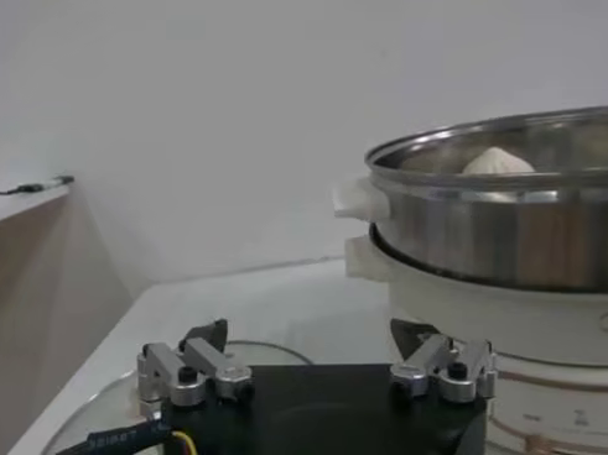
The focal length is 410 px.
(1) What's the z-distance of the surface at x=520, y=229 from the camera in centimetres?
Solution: I'd say 24.0 centimetres.
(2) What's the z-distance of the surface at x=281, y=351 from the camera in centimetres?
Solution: I'd say 47.6 centimetres.
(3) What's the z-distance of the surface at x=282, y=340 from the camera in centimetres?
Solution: I'd say 50.7 centimetres.
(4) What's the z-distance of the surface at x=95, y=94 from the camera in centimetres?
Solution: I'd say 64.0 centimetres.
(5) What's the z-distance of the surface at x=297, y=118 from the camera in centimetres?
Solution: I'd say 65.0 centimetres.
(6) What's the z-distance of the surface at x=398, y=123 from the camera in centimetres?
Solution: I'd say 65.2 centimetres.
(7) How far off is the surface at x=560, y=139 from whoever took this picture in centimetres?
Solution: Roughly 43.6 centimetres.
